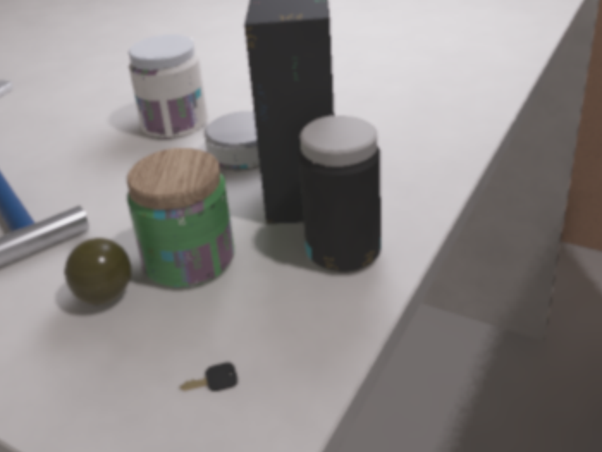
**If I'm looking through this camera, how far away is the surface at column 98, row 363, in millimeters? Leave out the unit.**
528

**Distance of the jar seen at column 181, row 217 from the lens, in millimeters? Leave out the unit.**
544

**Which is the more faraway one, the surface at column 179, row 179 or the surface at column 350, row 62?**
surface at column 350, row 62

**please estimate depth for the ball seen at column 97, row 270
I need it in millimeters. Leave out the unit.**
546

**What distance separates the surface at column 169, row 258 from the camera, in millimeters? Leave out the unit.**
568

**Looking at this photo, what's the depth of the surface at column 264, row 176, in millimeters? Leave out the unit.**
627

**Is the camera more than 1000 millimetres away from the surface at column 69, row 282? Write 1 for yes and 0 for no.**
0

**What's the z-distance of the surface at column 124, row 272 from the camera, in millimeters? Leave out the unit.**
562

